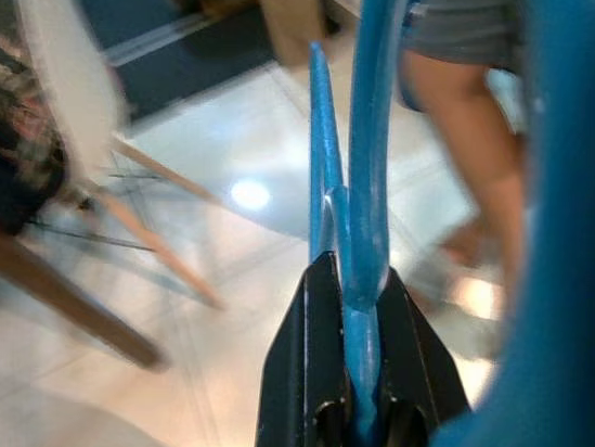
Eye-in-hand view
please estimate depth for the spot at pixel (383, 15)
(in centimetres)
6.4 centimetres.
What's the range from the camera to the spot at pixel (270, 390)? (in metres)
0.068 metres.
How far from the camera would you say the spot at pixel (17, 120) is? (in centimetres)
70.8 centimetres.
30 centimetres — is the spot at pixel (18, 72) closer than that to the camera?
No.
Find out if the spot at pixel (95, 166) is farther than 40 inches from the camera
No.
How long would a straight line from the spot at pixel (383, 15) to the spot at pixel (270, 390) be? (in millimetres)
59 millimetres.
